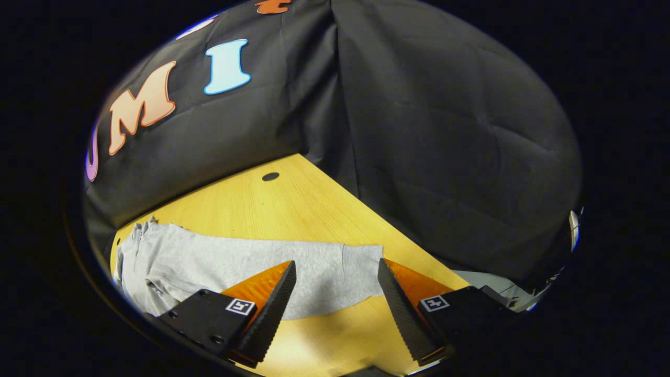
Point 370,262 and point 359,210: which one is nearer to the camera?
point 370,262
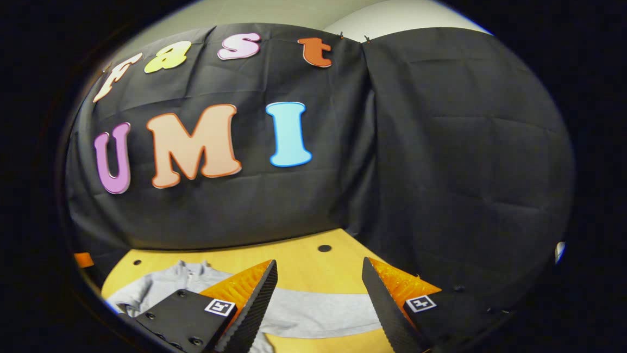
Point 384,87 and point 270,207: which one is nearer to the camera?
point 270,207
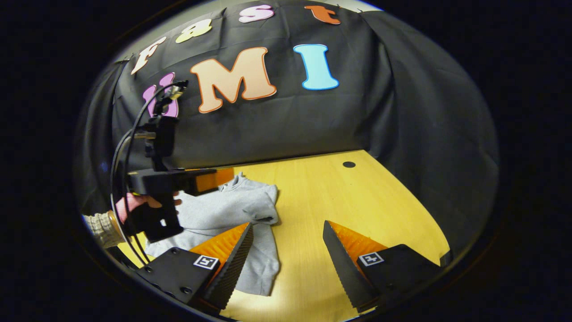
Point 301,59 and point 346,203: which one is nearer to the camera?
point 346,203
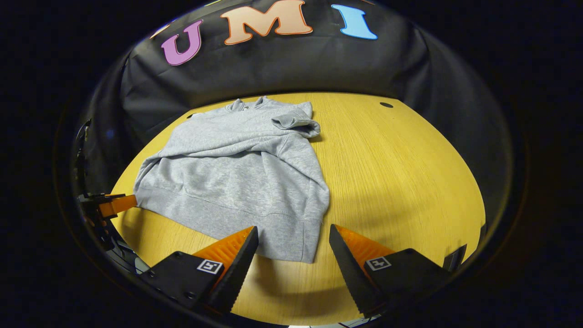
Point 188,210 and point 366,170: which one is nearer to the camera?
point 188,210
